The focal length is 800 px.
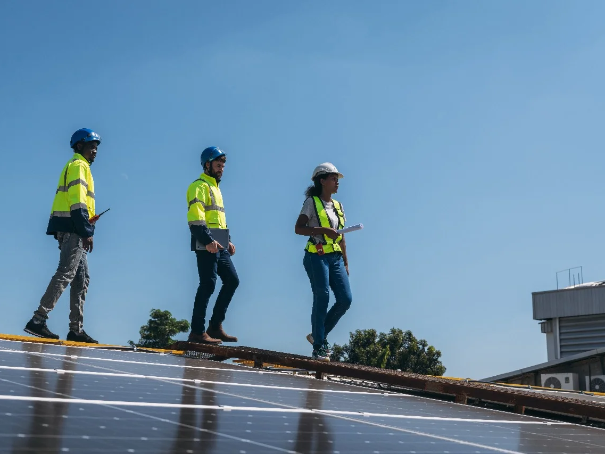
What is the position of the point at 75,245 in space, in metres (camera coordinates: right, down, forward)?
(-2.82, 0.23, 9.82)

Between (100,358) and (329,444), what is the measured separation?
14.0ft

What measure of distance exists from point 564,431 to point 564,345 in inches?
1216

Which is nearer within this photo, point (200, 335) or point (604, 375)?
point (200, 335)

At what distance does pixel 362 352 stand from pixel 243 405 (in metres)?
65.9

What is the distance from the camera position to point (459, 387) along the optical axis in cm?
747

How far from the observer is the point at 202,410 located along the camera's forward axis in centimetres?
405

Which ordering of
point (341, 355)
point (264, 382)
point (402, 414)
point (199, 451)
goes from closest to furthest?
point (199, 451), point (402, 414), point (264, 382), point (341, 355)

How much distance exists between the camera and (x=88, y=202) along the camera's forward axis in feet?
32.8

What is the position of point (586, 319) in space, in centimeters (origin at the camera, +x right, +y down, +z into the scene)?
(1198, 389, 3383)

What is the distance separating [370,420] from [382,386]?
382 centimetres

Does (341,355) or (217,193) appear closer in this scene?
(217,193)

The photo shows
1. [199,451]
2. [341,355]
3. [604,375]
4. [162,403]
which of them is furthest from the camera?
[341,355]

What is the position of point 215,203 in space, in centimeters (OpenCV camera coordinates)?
(-113, -31, 1037)

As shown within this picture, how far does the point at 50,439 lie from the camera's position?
8.84ft

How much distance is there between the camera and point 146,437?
3013 millimetres

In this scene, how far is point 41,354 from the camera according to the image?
682cm

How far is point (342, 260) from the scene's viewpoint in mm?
10246

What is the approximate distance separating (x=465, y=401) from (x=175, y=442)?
16.3 feet

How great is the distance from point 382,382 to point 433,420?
2797 millimetres

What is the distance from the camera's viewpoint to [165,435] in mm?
3098

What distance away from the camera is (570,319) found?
3451 cm

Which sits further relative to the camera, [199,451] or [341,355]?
[341,355]
